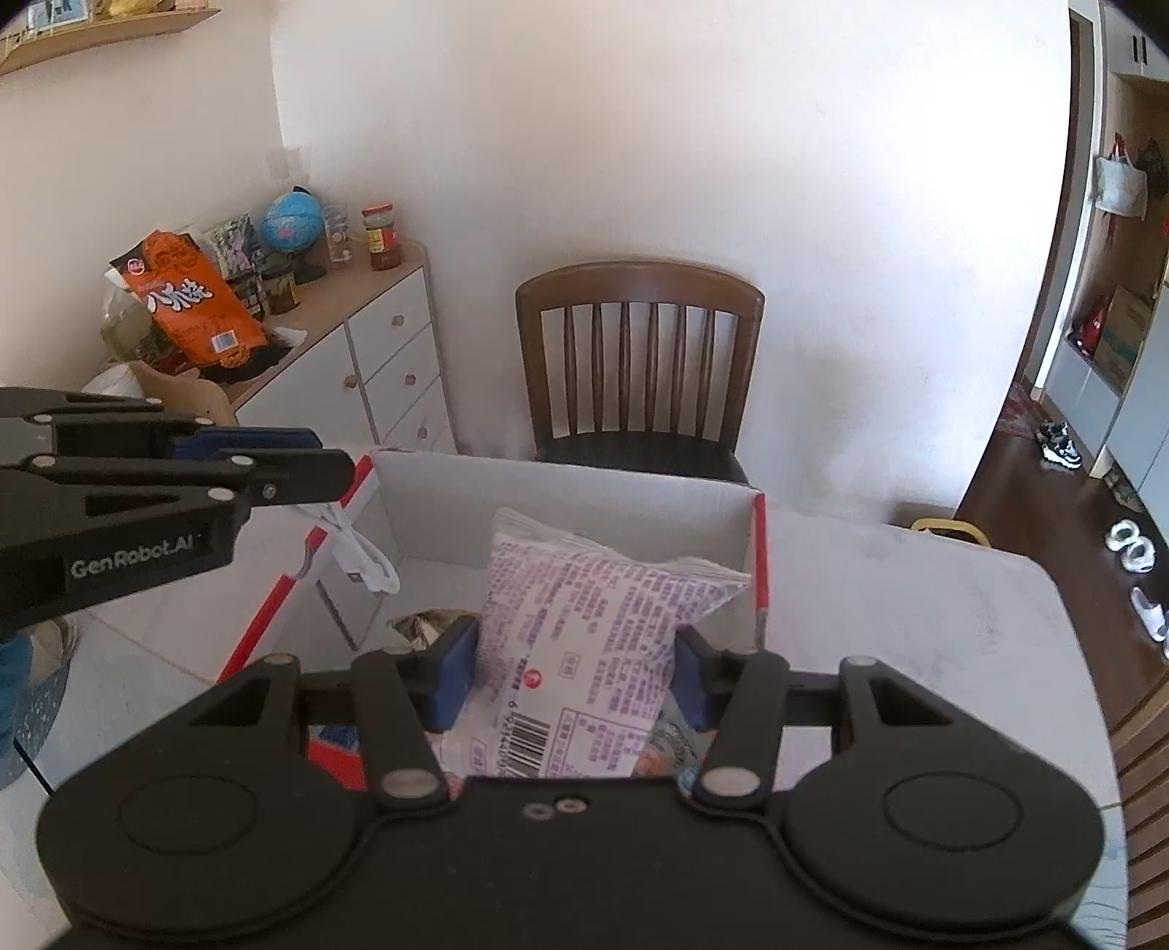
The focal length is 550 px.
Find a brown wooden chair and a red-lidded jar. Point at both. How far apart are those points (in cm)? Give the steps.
Brown wooden chair: at (646, 283), depth: about 91.3 cm
Red-lidded jar: at (381, 236), depth: about 94.1 cm
Gap in the image plane: about 52.7 cm
Depth gap = 94.1 - 91.3 = 2.8 cm
Total distance = sqrt(gap in the image plane^2 + depth gap^2) = sqrt(52.7^2 + 2.8^2) = 52.8 cm
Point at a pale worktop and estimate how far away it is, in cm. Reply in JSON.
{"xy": [914, 584], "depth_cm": 39.0}
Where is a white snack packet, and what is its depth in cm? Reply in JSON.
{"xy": [585, 622], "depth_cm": 12.0}
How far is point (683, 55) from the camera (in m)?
0.67
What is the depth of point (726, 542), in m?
0.36
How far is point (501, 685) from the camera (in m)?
0.12
